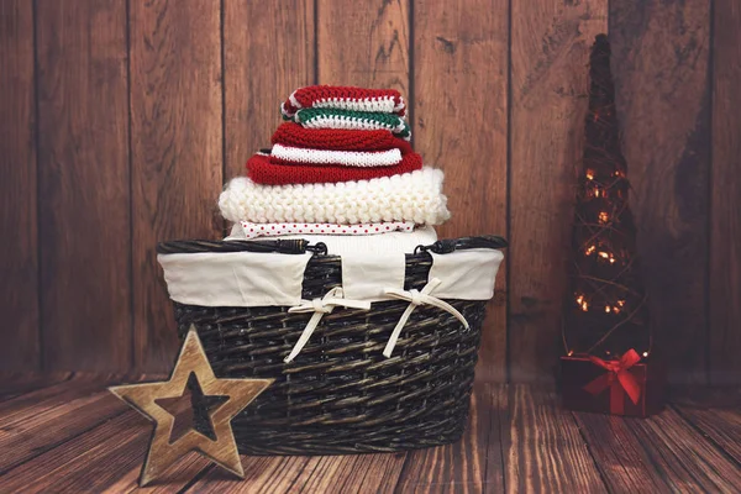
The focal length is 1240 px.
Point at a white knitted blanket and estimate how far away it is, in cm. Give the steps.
Position in the image: (340, 201)
Edges: (219, 204), (446, 199)
Apparent span = √((446 - 219)² + (204 - 199)²) = 227 px
Actual span ≈ 30.8 cm
Distance from the camera = focal length · actual span / apparent span = 1240 · 30.8 / 227 = 168.2 cm
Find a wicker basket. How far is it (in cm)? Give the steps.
Position in the image: (343, 362)
Edges: (180, 335), (472, 377)
Apparent span = √((472 - 180)² + (377 - 335)²) = 295 px
Actual span ≈ 38.1 cm
Distance from the camera = focal length · actual span / apparent span = 1240 · 38.1 / 295 = 160.1 cm
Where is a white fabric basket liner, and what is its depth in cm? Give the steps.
Position in the image: (290, 276)
Edges: (164, 278), (495, 273)
Apparent span = √((495 - 164)² + (278 - 273)²) = 331 px
Actual span ≈ 42.2 cm
Distance from the camera = focal length · actual span / apparent span = 1240 · 42.2 / 331 = 158.1 cm
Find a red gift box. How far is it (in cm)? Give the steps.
Position in the image: (613, 384)
Edges: (561, 380), (665, 389)
Apparent span = √((665 - 561)² + (389 - 380)²) = 104 px
Actual span ≈ 15.5 cm
Distance from the camera = focal length · actual span / apparent span = 1240 · 15.5 / 104 = 184.8 cm
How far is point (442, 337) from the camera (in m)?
1.632
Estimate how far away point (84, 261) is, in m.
2.164
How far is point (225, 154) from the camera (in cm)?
211.8
